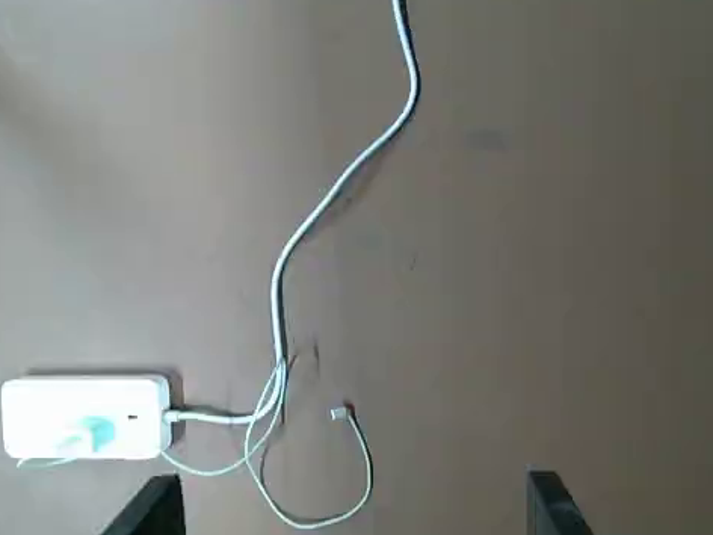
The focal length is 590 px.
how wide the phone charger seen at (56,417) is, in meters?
Close to 0.091 m.
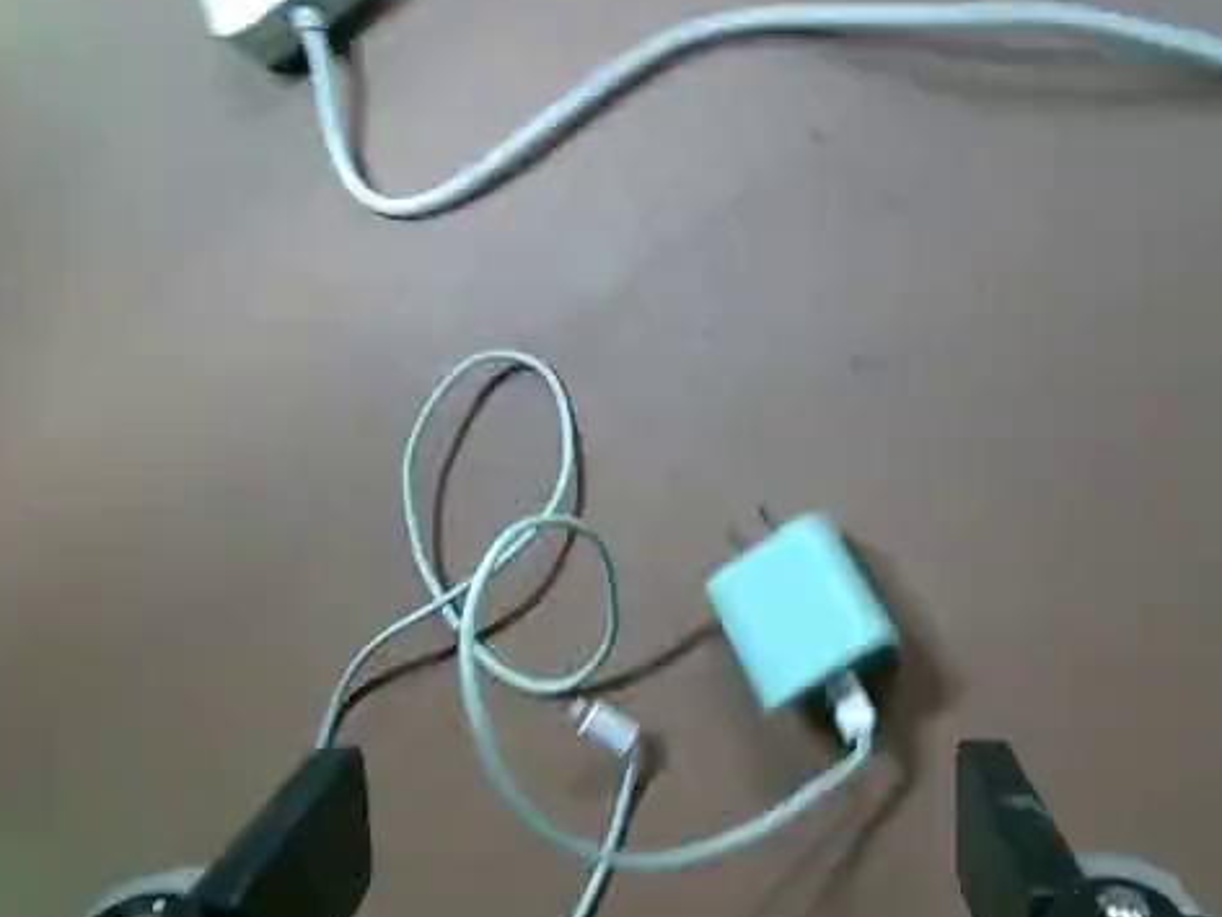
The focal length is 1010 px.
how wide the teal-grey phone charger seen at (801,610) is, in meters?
Close to 0.043 m.
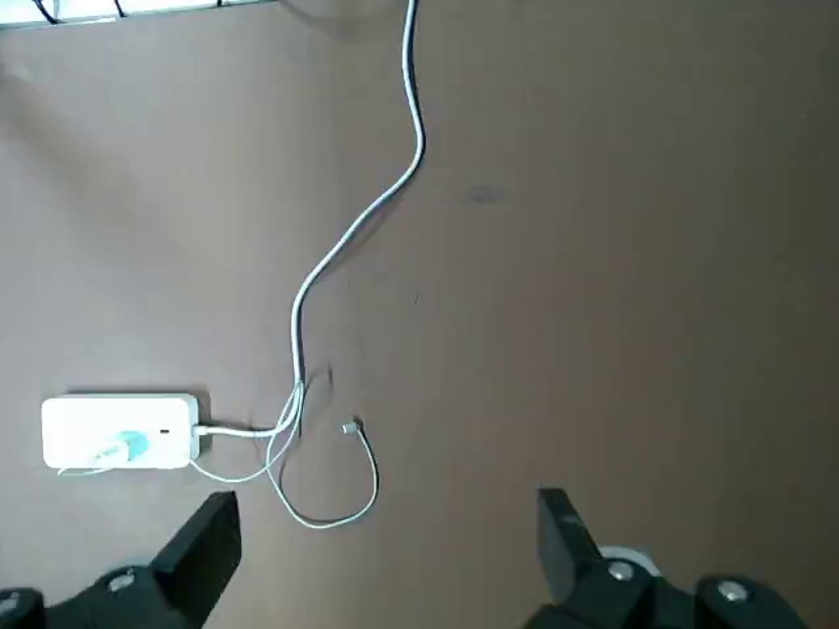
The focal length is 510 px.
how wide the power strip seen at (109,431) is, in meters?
Close to 0.091 m.
